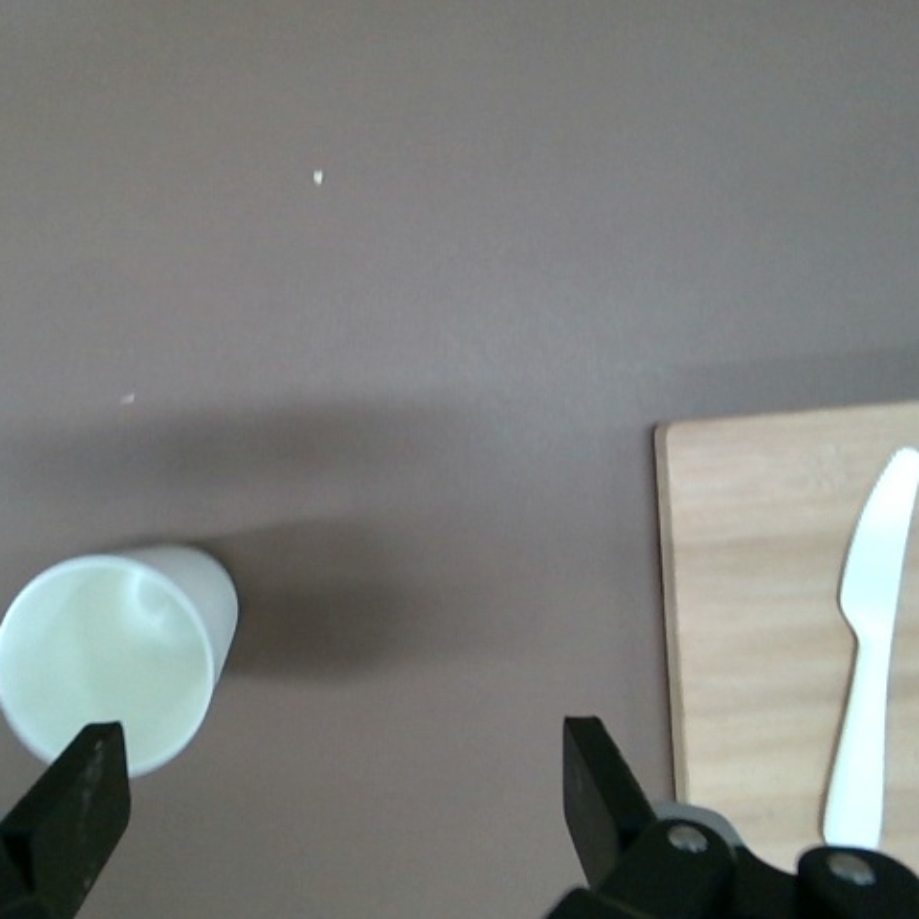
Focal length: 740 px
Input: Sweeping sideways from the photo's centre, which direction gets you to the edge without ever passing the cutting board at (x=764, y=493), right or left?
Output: Left.
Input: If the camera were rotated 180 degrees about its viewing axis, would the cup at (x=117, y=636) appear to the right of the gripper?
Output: Yes.
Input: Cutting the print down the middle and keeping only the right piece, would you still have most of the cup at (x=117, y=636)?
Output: No.
